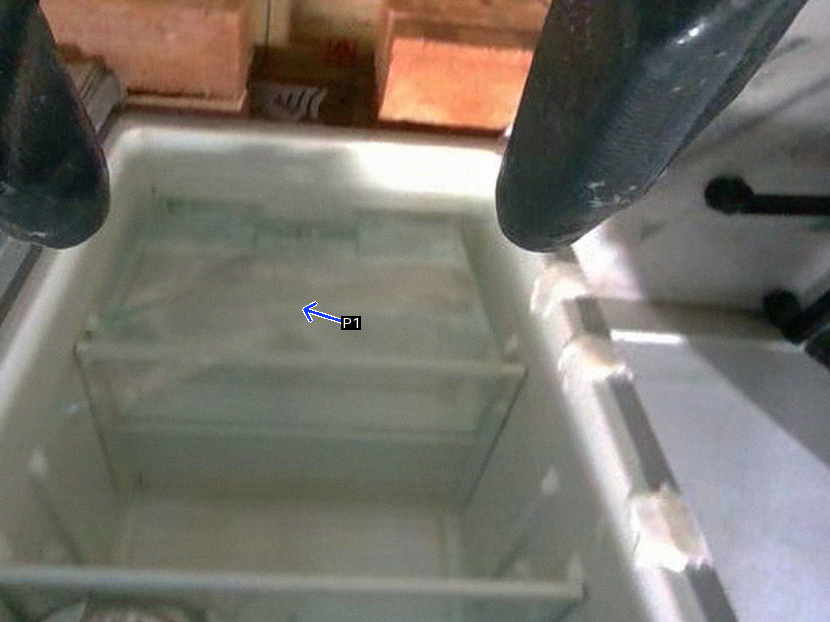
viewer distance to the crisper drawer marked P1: 58.2 cm.
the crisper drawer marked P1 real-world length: 33.8 cm.
